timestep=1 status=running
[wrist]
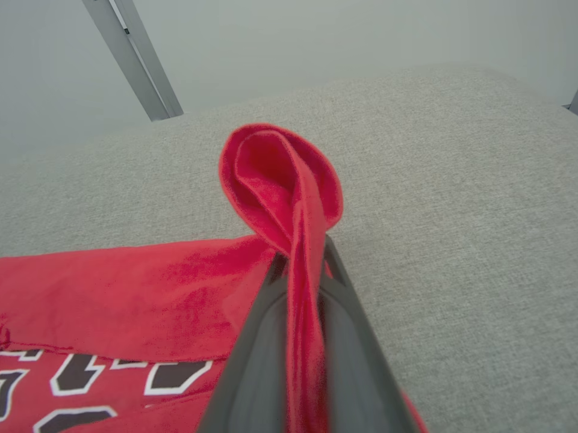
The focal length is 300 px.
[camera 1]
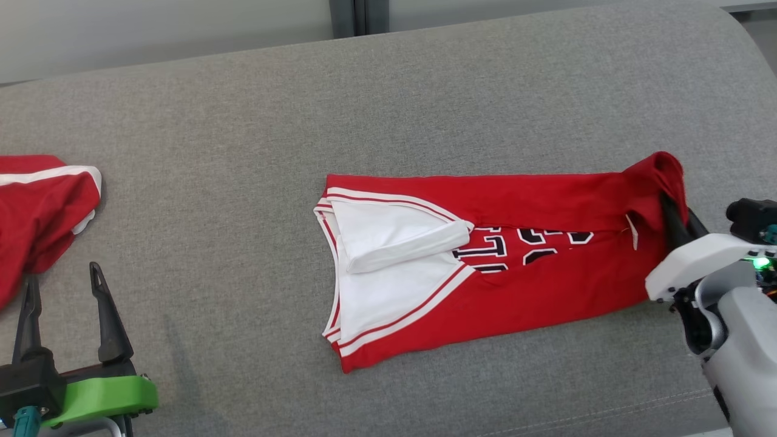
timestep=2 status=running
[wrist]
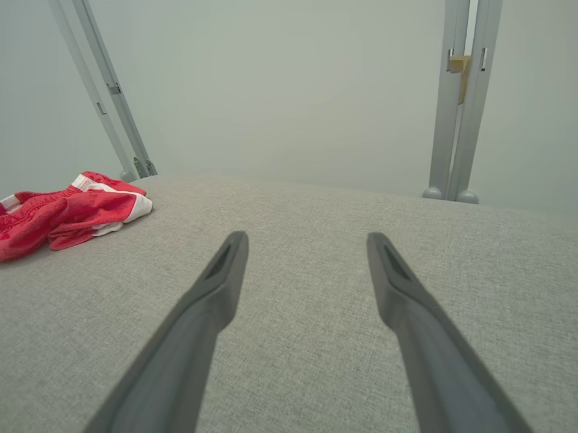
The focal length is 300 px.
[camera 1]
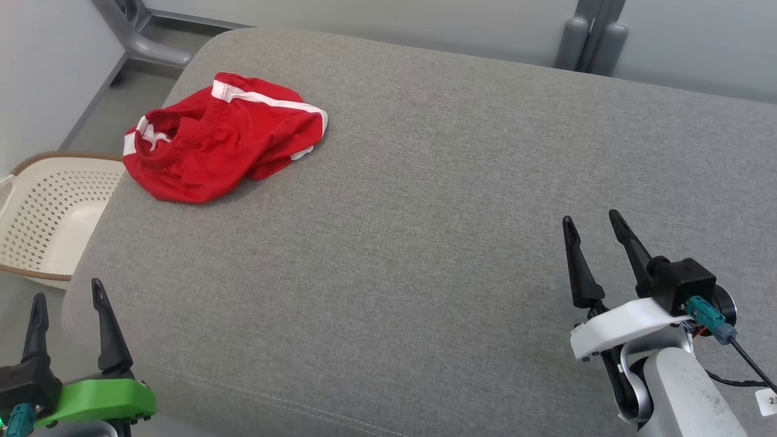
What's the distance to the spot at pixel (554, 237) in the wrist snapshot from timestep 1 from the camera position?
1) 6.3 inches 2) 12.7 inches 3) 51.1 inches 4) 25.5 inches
1
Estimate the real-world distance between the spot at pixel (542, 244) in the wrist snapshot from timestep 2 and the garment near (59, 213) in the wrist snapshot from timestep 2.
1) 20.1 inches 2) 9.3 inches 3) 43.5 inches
1
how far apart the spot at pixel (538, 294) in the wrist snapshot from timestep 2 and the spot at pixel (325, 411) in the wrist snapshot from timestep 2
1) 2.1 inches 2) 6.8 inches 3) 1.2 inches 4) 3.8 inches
2
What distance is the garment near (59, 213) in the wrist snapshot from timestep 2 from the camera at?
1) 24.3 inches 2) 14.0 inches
2
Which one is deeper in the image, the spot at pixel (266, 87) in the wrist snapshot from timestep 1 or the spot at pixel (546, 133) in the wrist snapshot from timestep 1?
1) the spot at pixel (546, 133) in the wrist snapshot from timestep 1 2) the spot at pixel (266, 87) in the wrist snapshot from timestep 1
2
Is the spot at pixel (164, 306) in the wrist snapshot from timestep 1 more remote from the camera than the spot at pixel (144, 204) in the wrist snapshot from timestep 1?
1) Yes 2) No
2
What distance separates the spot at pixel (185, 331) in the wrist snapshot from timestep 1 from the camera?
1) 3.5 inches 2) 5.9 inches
2
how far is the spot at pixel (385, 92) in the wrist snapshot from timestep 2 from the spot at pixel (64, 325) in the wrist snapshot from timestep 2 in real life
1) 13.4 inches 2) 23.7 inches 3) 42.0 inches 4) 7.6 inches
2
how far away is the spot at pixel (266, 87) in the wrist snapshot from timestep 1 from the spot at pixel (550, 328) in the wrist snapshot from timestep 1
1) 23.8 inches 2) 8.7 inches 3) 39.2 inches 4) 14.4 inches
1
